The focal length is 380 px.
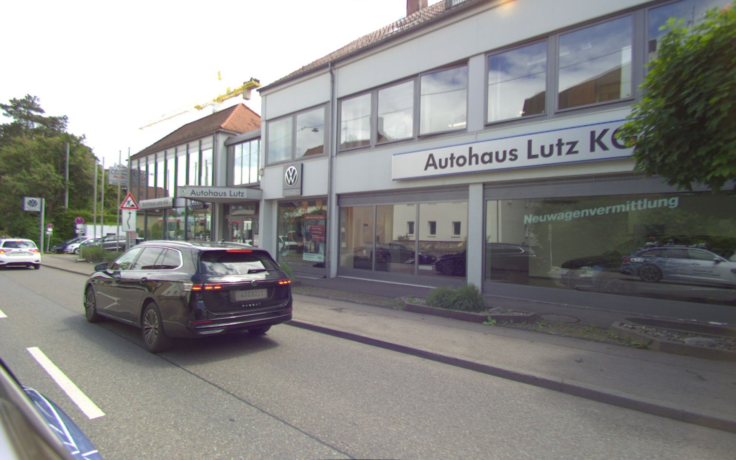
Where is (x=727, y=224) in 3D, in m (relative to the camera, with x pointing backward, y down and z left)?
(-11.18, -0.13, -10.68)

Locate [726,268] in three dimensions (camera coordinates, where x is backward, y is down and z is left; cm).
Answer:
(-1356, 136, -1290)

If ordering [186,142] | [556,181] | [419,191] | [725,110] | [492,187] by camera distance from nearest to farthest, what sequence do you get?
[725,110]
[556,181]
[492,187]
[419,191]
[186,142]

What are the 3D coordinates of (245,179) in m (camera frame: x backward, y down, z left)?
(-17.57, -2.22, 5.37)

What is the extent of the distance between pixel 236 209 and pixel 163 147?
850 cm

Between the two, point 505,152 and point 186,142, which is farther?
point 186,142

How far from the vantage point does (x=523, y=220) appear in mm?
17361

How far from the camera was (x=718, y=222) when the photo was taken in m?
11.3

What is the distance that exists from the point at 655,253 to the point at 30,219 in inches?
2121

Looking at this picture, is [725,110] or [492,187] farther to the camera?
[492,187]

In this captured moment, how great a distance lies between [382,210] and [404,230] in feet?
7.00

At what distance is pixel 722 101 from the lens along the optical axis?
14.1ft

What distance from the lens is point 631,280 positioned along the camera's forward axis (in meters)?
7.87

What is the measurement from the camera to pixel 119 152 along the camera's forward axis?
21.6 m

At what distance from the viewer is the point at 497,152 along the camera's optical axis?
366 inches

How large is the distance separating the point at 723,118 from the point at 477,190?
5.62 meters

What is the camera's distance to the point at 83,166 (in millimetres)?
43535

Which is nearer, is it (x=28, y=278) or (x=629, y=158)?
(x=629, y=158)

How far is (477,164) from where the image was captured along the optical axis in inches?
388

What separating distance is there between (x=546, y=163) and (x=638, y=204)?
20.3ft

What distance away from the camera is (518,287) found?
9.29 meters

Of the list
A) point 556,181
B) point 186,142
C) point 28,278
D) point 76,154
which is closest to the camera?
point 556,181

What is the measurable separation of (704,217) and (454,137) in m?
8.24
